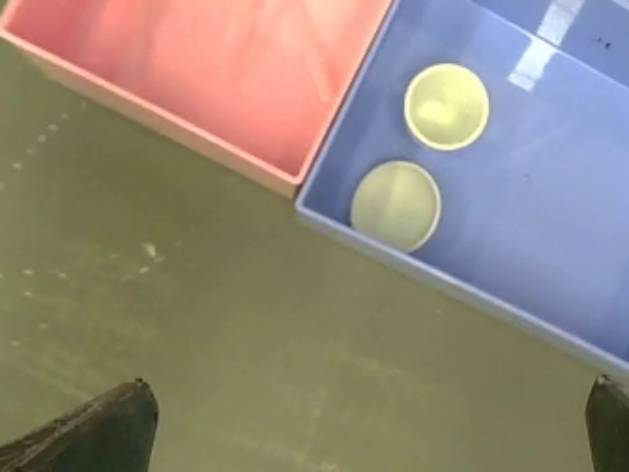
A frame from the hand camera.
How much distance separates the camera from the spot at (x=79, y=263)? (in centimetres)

41.2 centimetres.

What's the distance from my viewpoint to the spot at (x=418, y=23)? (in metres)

0.429 metres.

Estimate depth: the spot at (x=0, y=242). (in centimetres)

41.0 centimetres.

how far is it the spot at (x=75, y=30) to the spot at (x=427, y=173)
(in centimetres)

20.1 centimetres.

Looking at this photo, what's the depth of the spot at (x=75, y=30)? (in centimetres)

41.0 centimetres.

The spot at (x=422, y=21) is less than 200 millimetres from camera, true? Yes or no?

No.

